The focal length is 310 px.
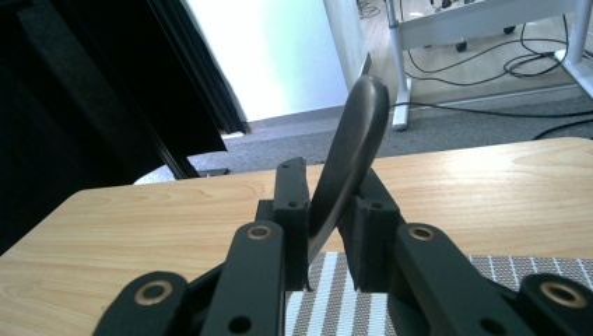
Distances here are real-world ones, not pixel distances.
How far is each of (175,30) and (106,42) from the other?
0.525 metres

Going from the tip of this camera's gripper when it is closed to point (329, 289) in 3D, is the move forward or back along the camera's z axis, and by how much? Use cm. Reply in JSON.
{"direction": "forward", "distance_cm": 13.7}

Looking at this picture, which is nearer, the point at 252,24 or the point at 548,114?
the point at 548,114

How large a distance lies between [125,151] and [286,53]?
38.26 inches

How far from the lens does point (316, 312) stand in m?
0.237

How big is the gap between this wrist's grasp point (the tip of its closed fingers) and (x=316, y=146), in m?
1.531

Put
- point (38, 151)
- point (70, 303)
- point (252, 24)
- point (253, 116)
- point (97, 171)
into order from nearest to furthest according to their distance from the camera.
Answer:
point (70, 303) → point (38, 151) → point (97, 171) → point (252, 24) → point (253, 116)

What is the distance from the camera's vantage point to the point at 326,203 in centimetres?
8.8

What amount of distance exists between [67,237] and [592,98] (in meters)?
1.699

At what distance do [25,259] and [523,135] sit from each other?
1481 millimetres

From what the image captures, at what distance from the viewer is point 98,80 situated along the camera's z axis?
135.0 cm

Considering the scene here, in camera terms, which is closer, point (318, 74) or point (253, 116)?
point (318, 74)

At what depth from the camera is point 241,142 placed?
6.594 feet

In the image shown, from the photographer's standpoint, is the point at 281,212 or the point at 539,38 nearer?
the point at 281,212

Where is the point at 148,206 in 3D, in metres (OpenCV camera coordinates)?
(-0.225, 0.060, 0.463)

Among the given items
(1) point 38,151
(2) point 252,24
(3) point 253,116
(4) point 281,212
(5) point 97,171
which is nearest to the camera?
(4) point 281,212

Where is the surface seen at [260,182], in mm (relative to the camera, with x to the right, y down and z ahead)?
(-47, 20, 407)

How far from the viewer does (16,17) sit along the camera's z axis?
1.159 meters

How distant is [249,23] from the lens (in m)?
1.628

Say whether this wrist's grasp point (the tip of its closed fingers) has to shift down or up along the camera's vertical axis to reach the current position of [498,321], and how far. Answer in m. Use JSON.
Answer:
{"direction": "down", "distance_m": 0.018}

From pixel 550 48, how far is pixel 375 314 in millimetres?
1951

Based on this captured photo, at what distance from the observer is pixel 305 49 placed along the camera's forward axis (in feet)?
5.298

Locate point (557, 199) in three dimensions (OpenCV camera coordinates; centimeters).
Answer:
(21.0, 2.6, 24.2)

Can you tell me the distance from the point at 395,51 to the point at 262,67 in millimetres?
738

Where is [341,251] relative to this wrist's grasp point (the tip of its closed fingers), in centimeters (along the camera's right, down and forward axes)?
(3.3, 6.9, 16.2)

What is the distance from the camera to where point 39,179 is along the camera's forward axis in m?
1.161

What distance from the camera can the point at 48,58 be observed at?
1.228 meters
